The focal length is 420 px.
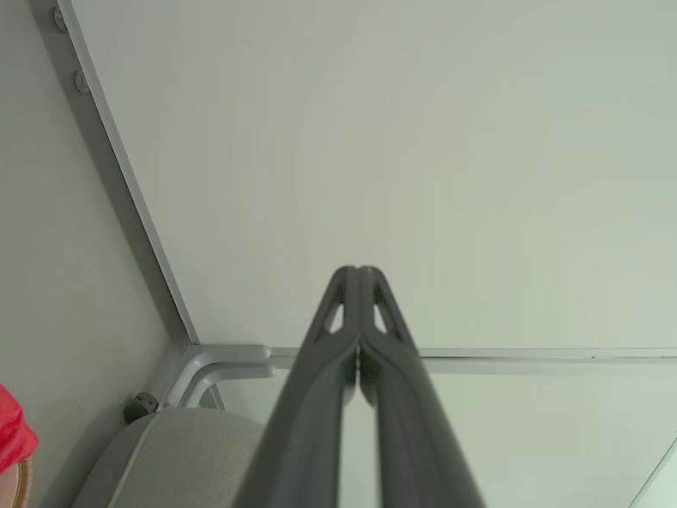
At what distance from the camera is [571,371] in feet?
3.055

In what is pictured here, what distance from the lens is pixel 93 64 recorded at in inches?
26.94

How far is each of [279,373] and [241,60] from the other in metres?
0.683

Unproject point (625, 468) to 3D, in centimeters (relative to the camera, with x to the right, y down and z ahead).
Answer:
(82.3, 61.3, 109.9)

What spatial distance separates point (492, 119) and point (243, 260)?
1.730 ft

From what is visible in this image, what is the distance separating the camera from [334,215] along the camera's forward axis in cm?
79.2

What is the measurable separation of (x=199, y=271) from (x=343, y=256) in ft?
1.014

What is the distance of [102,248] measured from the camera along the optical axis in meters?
0.808

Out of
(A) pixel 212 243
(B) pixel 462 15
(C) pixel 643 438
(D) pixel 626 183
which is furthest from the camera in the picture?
(C) pixel 643 438

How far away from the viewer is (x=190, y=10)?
2.092 ft

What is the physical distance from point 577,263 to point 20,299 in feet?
3.120

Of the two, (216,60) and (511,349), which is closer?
(216,60)

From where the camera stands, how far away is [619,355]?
89.8 centimetres

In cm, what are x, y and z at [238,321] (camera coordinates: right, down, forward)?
(-22.5, 15.4, 94.7)

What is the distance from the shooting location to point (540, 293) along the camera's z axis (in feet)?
2.730

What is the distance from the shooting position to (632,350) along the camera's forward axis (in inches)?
34.91

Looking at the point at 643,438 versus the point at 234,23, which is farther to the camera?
the point at 643,438

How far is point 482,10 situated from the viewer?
0.599 meters

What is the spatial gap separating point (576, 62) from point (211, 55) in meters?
0.545

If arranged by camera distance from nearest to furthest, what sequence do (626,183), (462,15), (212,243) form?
(462,15) < (626,183) < (212,243)

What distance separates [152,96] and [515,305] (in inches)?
30.77

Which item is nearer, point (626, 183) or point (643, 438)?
point (626, 183)

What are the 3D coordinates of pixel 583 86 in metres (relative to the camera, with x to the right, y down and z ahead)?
(0.368, -0.252, 0.626)
